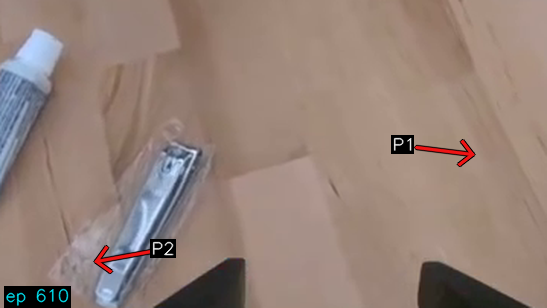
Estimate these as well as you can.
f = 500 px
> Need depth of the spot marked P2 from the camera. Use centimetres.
22.1
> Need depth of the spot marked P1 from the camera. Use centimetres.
22.8
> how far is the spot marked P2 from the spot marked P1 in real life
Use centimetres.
17.9
